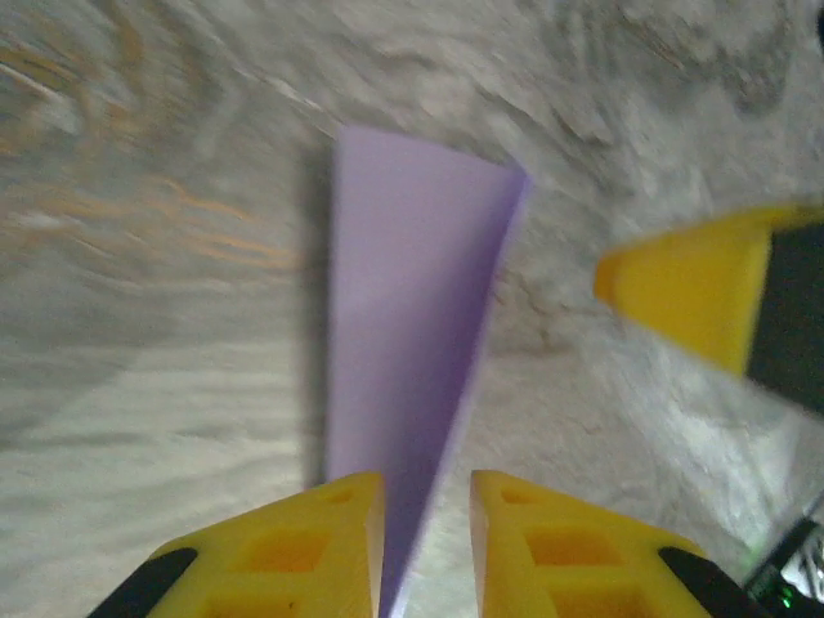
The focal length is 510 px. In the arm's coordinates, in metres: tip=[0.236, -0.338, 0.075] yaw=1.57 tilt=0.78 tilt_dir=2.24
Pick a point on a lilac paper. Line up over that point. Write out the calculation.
Lilac paper: at (425, 211)
Where the gripper would land: (295, 438)
Offset right in the picture ≈ 0.040 m
Offset up in the picture ≈ 0.066 m
Picture right, in the arm's axes = (cos(yaw), sin(yaw)) = (cos(1.57), sin(1.57)) = (0.001, 1.000)
Picture up, in the arm's axes = (-sin(yaw), cos(yaw)) = (-1.000, 0.001)
Move = offset right × picture right + offset up × picture up = 0.040 × (0.001, 1.000) + 0.066 × (-1.000, 0.001) = (-0.066, 0.040) m
Target = tip + move = (0.236, -0.338) + (-0.066, 0.040) = (0.170, -0.298) m
Length of the move = √((-0.066)² + 0.040²) = 0.077 m
Lined up before the move (within 0.02 m)? 0.077 ≥ 0.02, so no
